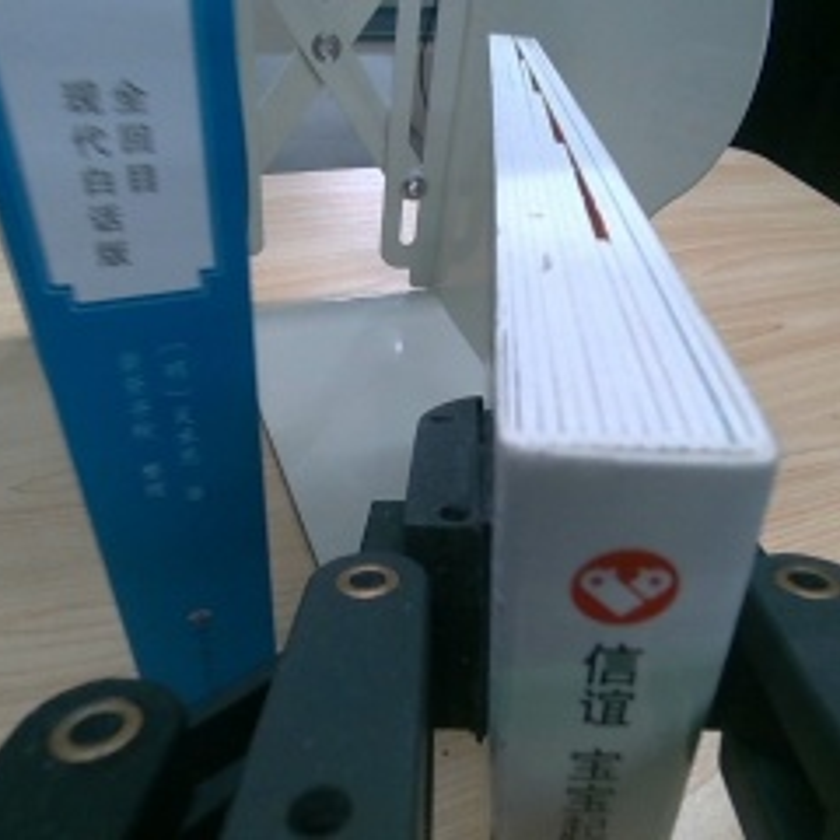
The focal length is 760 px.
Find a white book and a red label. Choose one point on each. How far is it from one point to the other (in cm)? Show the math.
White book: pixel (631, 432), depth ≈ 5.4 cm
Red label: pixel (628, 579), depth ≈ 5.9 cm
Offset in the image plane ≈ 1.2 cm
Depth offset = 5.9 - 5.4 = 0.5 cm
Straight-line distance = √(offset in the image plane² + depth offset²) = √(1.2² + 0.5²) = 1.3 cm
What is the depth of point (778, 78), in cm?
131.7
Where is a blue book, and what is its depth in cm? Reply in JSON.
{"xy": [96, 78], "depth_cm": 7.9}
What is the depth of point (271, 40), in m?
0.25
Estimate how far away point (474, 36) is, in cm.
25.2
